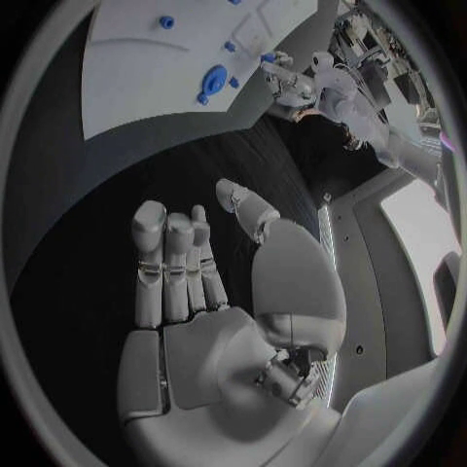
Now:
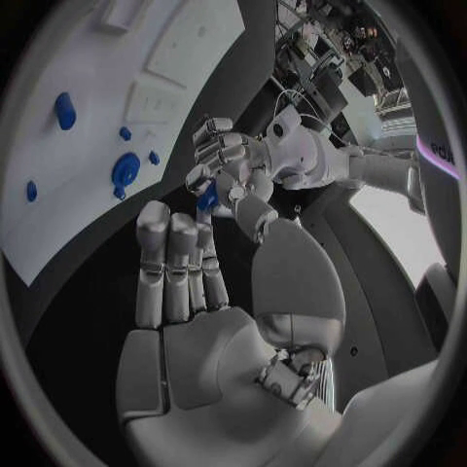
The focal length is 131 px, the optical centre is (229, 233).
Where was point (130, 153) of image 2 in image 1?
[223, 66]
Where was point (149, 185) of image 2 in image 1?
[219, 110]
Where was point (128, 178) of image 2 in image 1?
[217, 86]
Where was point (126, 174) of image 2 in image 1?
[216, 82]
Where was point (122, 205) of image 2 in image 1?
[194, 115]
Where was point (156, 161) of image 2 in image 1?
[237, 85]
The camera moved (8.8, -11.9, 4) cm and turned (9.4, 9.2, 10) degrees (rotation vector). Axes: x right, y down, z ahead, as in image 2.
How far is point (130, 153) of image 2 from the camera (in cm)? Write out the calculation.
In image 1: (223, 66)
Lens distortion: too large to triangulate
Depth by eye ≈ 17.6 cm
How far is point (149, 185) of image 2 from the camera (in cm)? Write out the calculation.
In image 1: (219, 110)
Lens distortion: too large to triangulate
Depth by eye ≈ 31.2 cm
